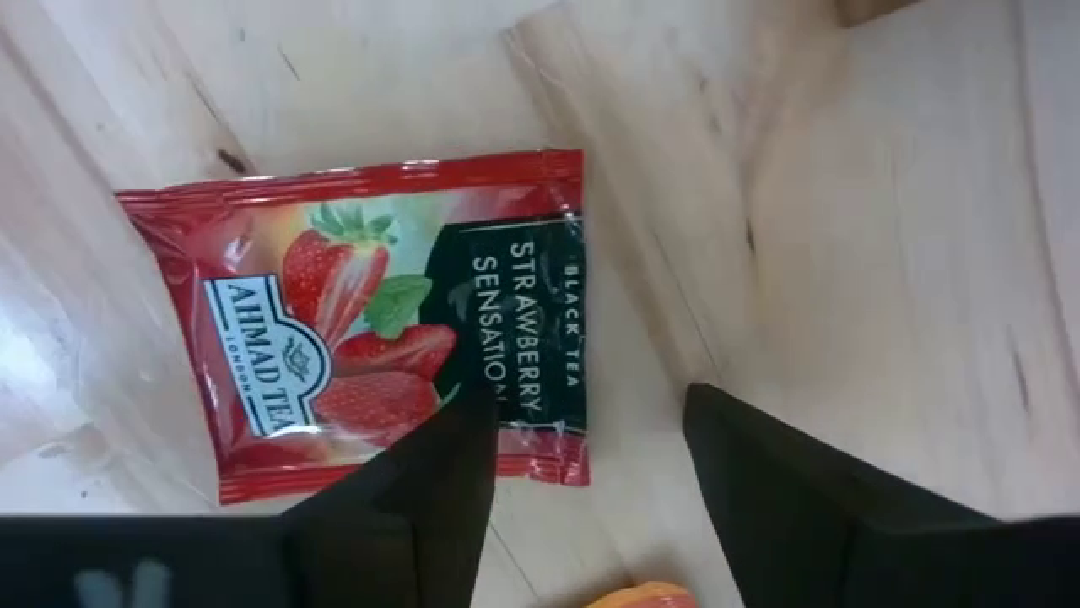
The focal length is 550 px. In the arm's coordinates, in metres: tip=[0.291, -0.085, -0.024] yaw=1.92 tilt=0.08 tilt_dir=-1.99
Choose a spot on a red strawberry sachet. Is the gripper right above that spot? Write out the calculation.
Red strawberry sachet: at (377, 284)
Going straight down, the gripper lands at: (595, 400)
Offset right in the picture ≈ -0.037 m
Offset up in the picture ≈ 0.026 m
Picture right, in the arm's axes = (cos(yaw), sin(yaw)) = (cos(1.92), sin(1.92)) = (-0.342, 0.940)
Picture up, in the arm's axes = (-sin(yaw), cos(yaw)) = (-0.940, -0.342)
Move = offset right × picture right + offset up × picture up = -0.037 × (-0.342, 0.940) + 0.026 × (-0.940, -0.342) = (-0.012, -0.044) m
Target = tip + move = (0.291, -0.085) + (-0.012, -0.044) = (0.279, -0.129) m
Length of the move = √((-0.012)² + (-0.044)²) = 0.046 m
Lined up (within 0.02 m)? 0.046 ≥ 0.02, so no
